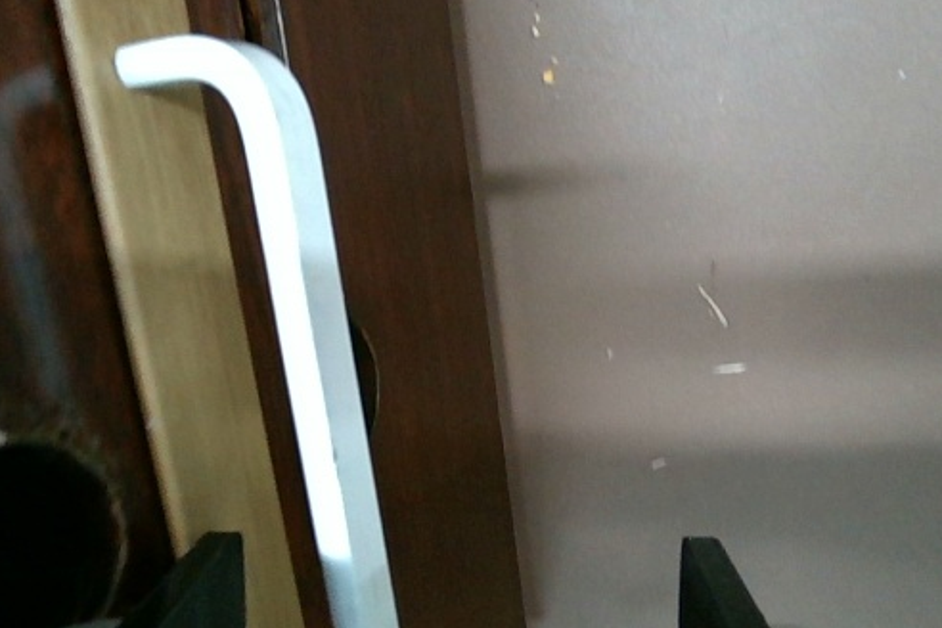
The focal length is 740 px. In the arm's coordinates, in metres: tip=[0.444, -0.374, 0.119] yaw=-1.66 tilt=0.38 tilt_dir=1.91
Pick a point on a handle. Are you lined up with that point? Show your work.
Handle: pixel (305, 358)
Going straight down, the gripper lands at: (597, 360)
Offset right in the picture ≈ -0.019 m
Offset up in the picture ≈ 0.053 m
Picture right, in the arm's axes = (cos(yaw), sin(yaw)) = (cos(-1.66), sin(-1.66)) = (-0.089, -0.996)
Picture up, in the arm's axes = (-sin(yaw), cos(yaw)) = (0.996, -0.089)
Move = offset right × picture right + offset up × picture up = -0.019 × (-0.089, -0.996) + 0.053 × (0.996, -0.089) = (0.054, 0.014) m
Target = tip + move = (0.444, -0.374) + (0.054, 0.014) = (0.498, -0.360) m
Length of the move = √(0.054² + 0.014²) = 0.056 m
Lined up (within 0.02 m)? 0.056 ≥ 0.02, so no
